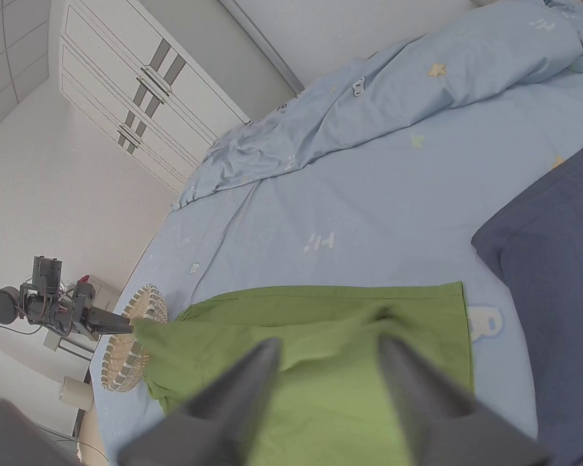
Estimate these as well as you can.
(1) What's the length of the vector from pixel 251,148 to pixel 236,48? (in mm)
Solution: My estimate is 979 millimeters.
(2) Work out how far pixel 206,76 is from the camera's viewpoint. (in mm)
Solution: About 1050 millimeters.
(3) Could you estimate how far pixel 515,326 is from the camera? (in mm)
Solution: About 134 millimeters from the camera.
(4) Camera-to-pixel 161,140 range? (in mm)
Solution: 1675 millimeters, roughly.
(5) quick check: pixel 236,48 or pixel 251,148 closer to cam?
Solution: It looks like pixel 251,148 is nearer.
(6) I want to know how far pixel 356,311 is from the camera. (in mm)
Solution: I'd estimate 239 millimeters.
